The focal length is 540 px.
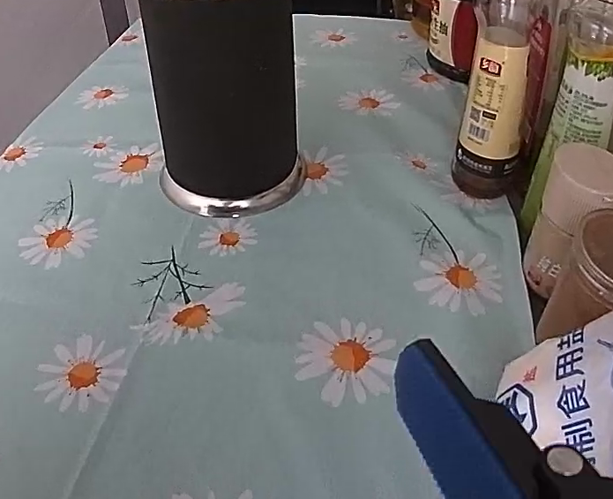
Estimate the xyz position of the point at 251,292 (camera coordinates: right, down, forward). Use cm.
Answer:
(-3.5, 2.8, 34.8)

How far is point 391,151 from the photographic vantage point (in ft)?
1.54

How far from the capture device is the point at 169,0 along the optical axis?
30.5cm

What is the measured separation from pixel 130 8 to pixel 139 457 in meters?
1.29

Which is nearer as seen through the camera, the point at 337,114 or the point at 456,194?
the point at 456,194

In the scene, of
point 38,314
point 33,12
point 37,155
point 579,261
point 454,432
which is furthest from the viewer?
point 33,12

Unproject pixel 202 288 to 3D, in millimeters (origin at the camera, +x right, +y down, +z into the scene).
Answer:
(-67, 26, 349)

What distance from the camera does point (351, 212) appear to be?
408 millimetres

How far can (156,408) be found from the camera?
282 millimetres

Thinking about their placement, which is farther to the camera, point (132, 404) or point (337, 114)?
point (337, 114)

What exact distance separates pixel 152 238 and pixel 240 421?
167mm

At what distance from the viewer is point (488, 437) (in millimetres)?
86

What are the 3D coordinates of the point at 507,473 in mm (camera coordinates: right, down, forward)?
(34, 35, 77)

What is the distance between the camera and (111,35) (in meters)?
1.31

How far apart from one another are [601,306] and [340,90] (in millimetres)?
387

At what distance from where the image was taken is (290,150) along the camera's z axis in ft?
1.36

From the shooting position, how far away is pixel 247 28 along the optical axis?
322 millimetres

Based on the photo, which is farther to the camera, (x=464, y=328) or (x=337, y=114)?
(x=337, y=114)

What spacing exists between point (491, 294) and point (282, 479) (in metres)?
0.18

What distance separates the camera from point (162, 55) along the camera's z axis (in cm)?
33.8

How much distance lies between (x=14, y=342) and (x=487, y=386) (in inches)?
11.42

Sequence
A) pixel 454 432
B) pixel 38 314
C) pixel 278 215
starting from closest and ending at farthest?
1. pixel 454 432
2. pixel 38 314
3. pixel 278 215

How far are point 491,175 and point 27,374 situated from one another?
1.172ft
